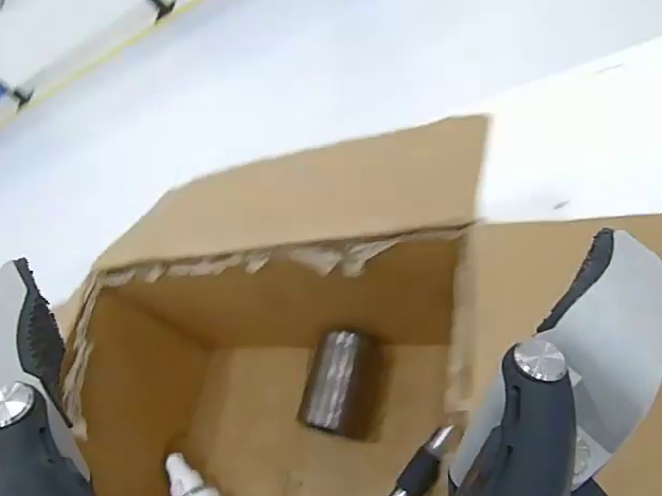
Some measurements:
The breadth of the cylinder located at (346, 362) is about 5 cm.
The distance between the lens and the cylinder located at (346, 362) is 38 cm.
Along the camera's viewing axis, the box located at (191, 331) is 47 cm out.
